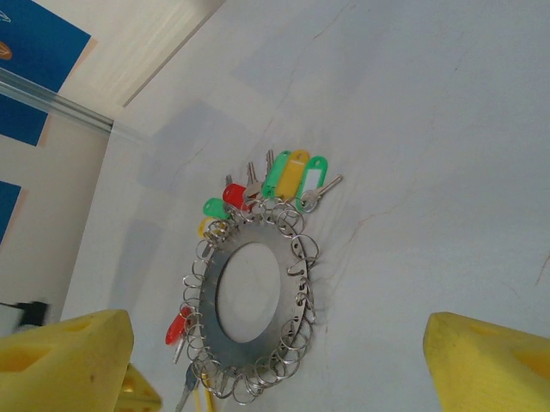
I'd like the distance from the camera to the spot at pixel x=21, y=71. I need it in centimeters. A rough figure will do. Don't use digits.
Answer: Seventy-eight centimetres.
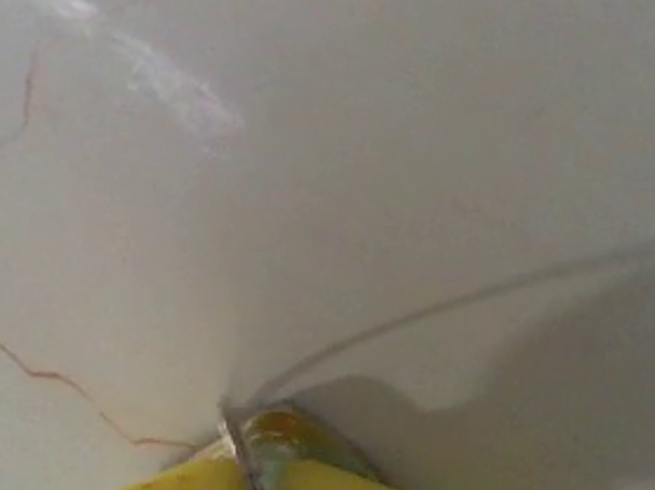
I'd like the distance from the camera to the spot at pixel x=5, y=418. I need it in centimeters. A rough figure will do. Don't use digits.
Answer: Ten centimetres.
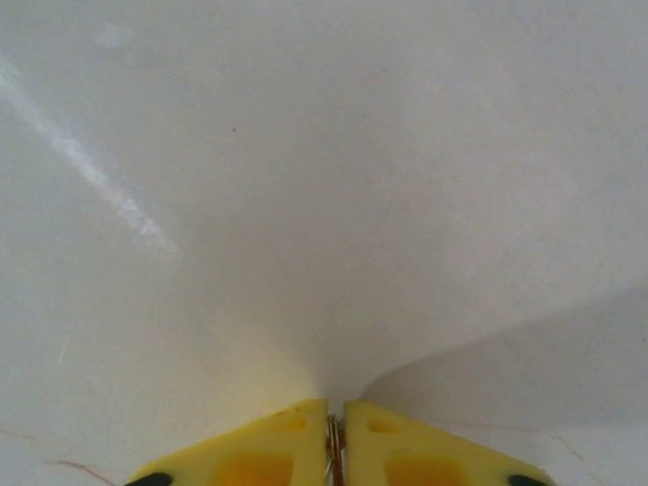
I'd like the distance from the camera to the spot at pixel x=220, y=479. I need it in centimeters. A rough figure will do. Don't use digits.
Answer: Seven centimetres.
